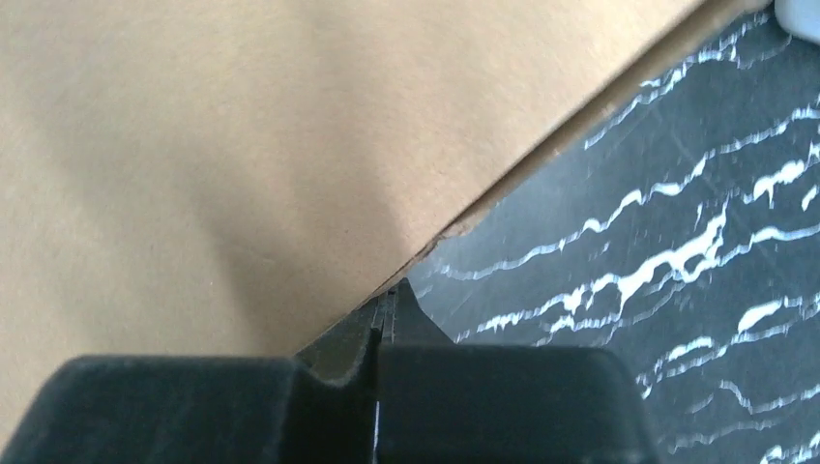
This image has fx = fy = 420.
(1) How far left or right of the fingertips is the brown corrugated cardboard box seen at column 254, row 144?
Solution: Left: 37 millimeters
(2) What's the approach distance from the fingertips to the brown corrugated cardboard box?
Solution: ~15 millimeters
